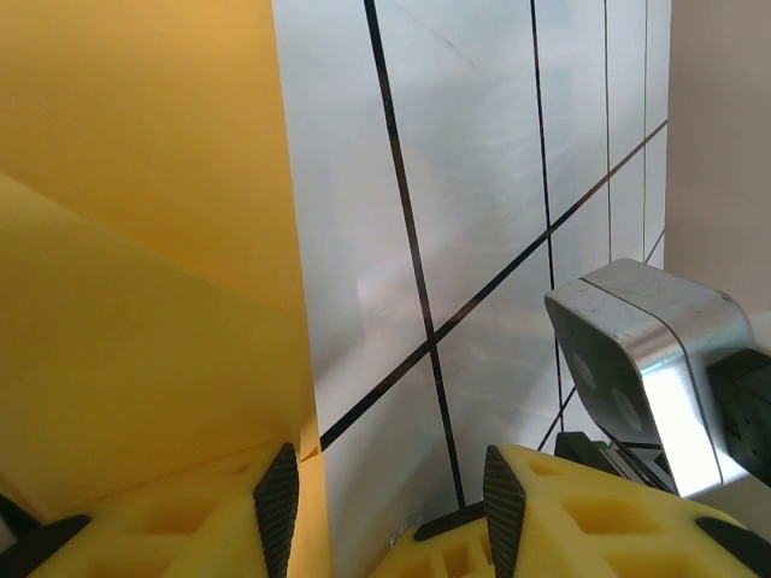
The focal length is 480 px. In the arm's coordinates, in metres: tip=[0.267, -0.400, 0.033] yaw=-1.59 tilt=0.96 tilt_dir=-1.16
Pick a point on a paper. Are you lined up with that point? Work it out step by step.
Paper: pixel (145, 241)
Where the gripper would land if lowered vertically: (305, 434)
Gap right in the image: about -0.031 m
Gap up in the image: about 0.044 m
Image right, in the arm's axes = (cos(yaw), sin(yaw)) = (cos(-1.59), sin(-1.59)) = (-0.019, -1.000)
Image up, in the arm's axes = (-sin(yaw), cos(yaw)) = (1.000, -0.019)
Move = gap right * image right + gap up * image up = -0.031 * (-0.019, -1.000) + 0.044 * (1.000, -0.019) = (0.045, 0.030) m
Goal = tip + move = (0.267, -0.400) + (0.045, 0.030) = (0.312, -0.370) m
Length of the move = sqrt(0.045^2 + 0.030^2) = 0.054 m
Lined up (within 0.02 m)? 0.054 >= 0.02, so no
